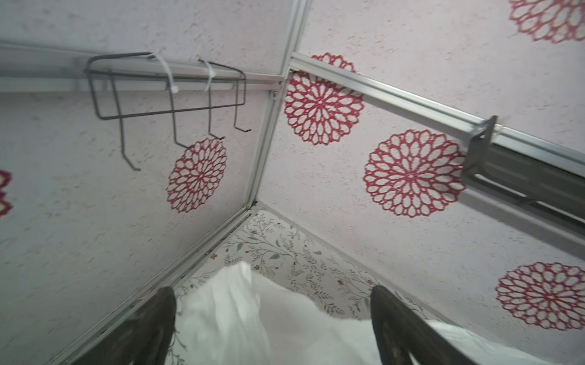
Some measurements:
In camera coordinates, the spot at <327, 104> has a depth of 52.3 cm.
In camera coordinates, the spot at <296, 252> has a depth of 56.6 cm.
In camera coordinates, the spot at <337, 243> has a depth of 64.6 cm.
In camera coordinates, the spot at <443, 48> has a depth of 39.1 cm.
